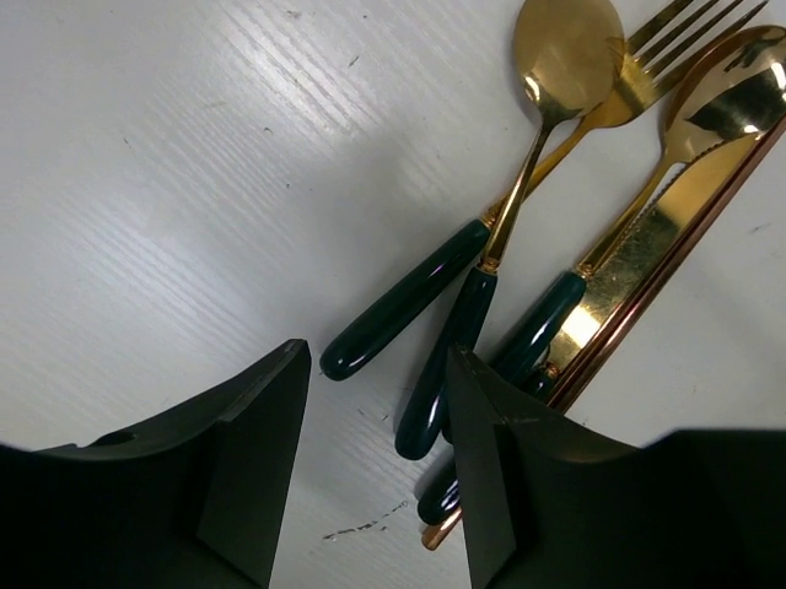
1. the dark green cutlery handle located at (x=405, y=301) less than 0.07 meters from the end effector fingertips
Yes
2. How much lateral travel brings the tool tip in line with the spoon located at (x=569, y=42) in meters? Use a full sentence.
The lateral offset of the spoon located at (x=569, y=42) from the gripper fingertips is 0.064 meters right.
3. In the direction the gripper is pointing, how far off is the spoon located at (x=569, y=42) in meters? Use a full sentence.
In the gripper's forward direction, the gap from the tips to the spoon located at (x=569, y=42) measures 0.085 meters.
